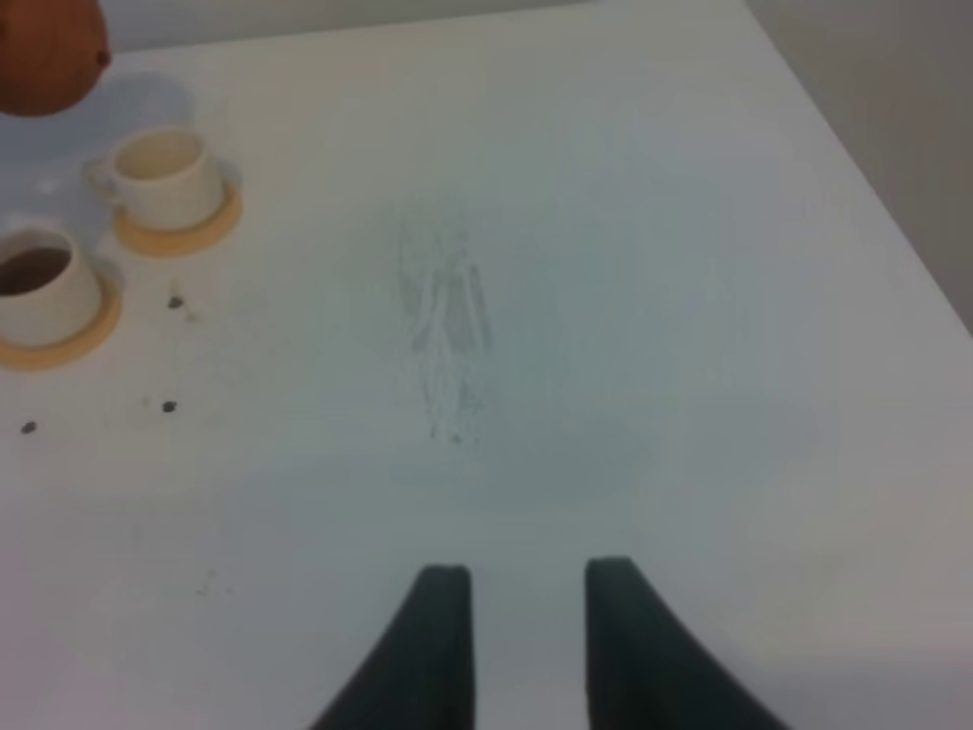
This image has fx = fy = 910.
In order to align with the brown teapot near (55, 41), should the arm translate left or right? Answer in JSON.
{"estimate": "left"}
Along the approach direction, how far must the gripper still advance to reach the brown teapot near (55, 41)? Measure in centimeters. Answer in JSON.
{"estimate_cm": 35.4}
